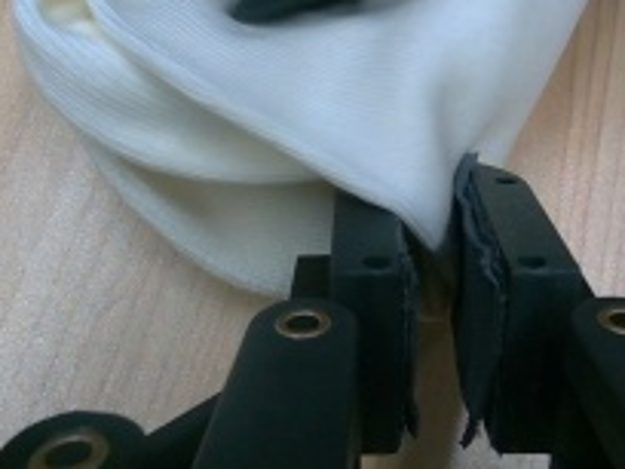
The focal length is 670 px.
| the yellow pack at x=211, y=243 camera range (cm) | not in the image |
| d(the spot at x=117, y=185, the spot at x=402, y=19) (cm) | 5 |
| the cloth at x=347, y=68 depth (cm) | 8 |
